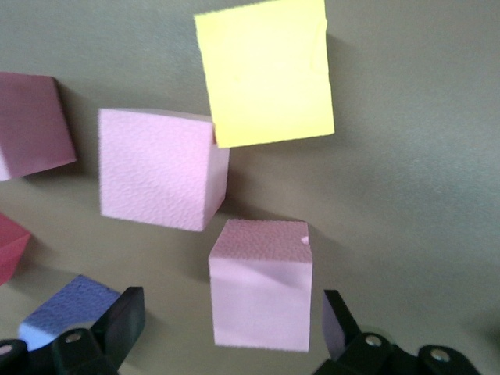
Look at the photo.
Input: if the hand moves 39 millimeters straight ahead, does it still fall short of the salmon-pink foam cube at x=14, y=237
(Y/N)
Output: Y
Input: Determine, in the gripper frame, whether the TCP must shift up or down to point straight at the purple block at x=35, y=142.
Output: up
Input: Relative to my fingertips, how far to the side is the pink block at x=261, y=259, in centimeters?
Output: right by 1.5 centimeters
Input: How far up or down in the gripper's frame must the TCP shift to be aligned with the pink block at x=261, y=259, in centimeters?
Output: up by 2.2 centimeters
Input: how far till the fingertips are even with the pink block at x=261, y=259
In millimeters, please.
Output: 10 millimeters
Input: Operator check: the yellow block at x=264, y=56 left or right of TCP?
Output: right
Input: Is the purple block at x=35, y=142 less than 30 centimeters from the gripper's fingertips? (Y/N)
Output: Y
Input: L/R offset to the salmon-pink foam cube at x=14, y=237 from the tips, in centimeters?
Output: left by 18.3 centimeters
